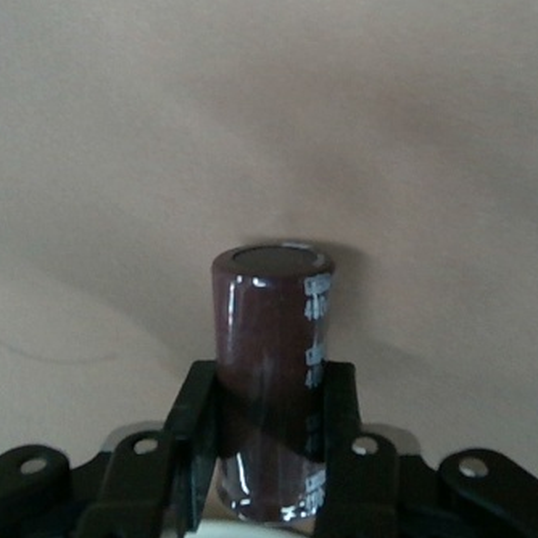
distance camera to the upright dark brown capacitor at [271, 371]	6 inches.
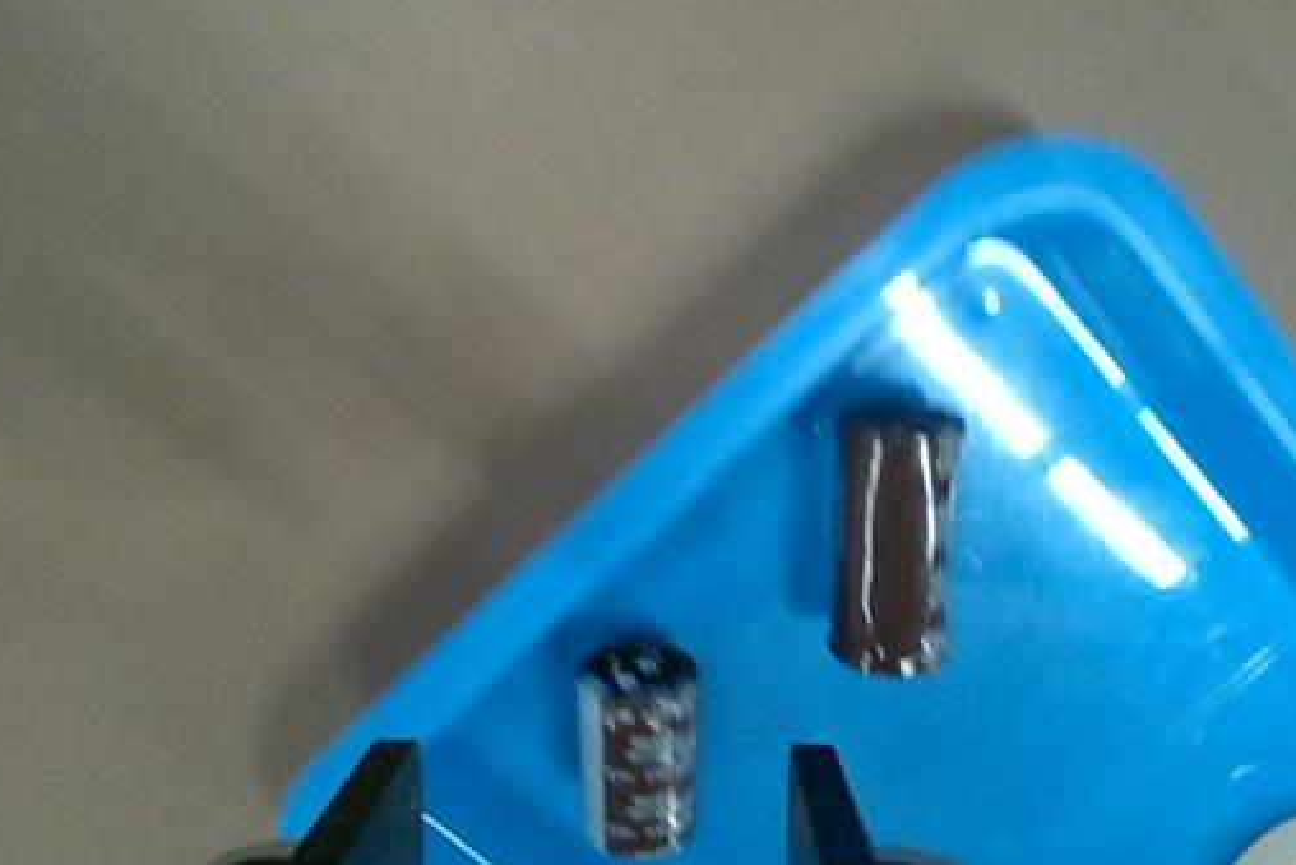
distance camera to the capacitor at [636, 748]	9 inches.
